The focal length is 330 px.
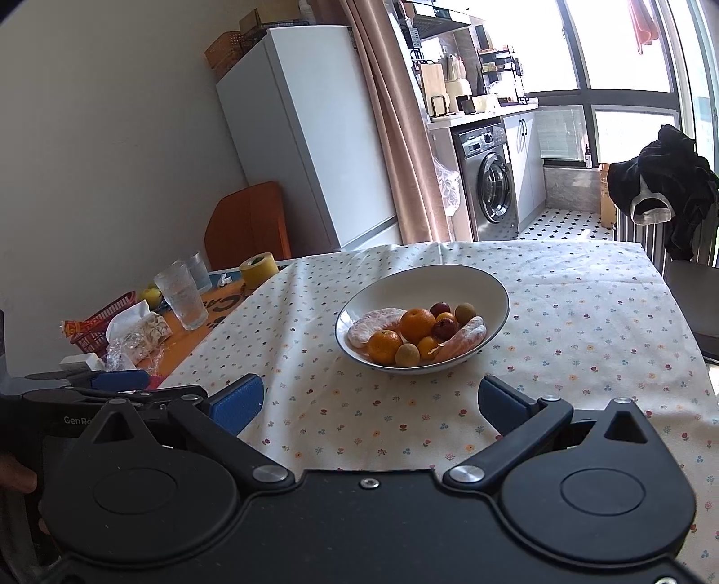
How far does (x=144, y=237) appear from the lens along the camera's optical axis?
115.9 cm

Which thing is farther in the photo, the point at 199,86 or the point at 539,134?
the point at 539,134

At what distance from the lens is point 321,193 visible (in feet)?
3.681

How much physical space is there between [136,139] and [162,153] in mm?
146

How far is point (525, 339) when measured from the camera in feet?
1.127

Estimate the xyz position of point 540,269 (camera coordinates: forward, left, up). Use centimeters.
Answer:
(45.2, -25.5, 4.0)

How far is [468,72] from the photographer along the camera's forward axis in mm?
2282

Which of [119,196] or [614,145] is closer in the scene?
[119,196]

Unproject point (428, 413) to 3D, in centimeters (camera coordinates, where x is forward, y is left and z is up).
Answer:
(30.0, -5.6, -10.9)

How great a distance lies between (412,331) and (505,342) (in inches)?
4.17

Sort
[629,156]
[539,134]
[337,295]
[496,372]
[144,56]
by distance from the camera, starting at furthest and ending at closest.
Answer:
1. [539,134]
2. [629,156]
3. [144,56]
4. [337,295]
5. [496,372]

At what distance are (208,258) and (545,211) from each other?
248.2cm

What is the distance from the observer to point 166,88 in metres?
1.054

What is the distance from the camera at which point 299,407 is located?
13.79 inches

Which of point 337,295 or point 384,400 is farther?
point 337,295

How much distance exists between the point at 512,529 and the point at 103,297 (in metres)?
1.506

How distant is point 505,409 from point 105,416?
0.125m

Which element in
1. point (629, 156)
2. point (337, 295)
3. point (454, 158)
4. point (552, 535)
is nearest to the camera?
point (552, 535)

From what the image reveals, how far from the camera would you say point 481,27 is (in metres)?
2.057

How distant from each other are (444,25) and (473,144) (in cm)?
97.2

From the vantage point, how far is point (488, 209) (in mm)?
1834

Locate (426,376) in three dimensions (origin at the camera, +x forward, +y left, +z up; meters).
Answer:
(0.342, -0.060, -0.083)

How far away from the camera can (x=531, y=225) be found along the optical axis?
2.290m
